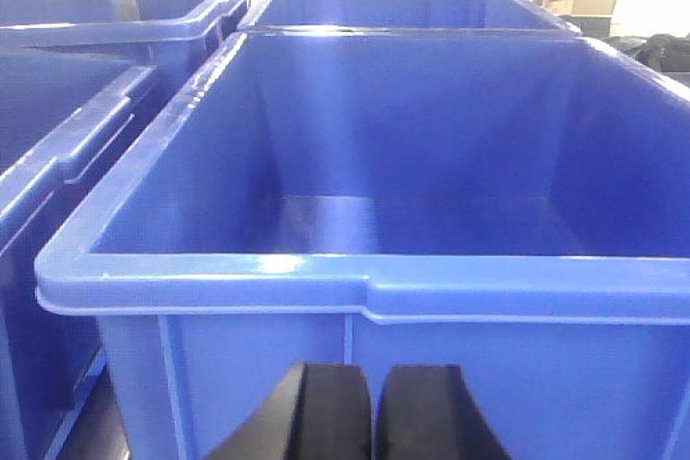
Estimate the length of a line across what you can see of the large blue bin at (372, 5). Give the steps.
Physical size ≈ 33.6 cm
Edges: (254, 4), (538, 7)
Apparent size = √((538 − 254)² + (7 − 4)²) = 284 px
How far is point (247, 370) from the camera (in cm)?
25.1
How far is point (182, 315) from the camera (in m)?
0.238
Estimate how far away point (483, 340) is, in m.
0.243
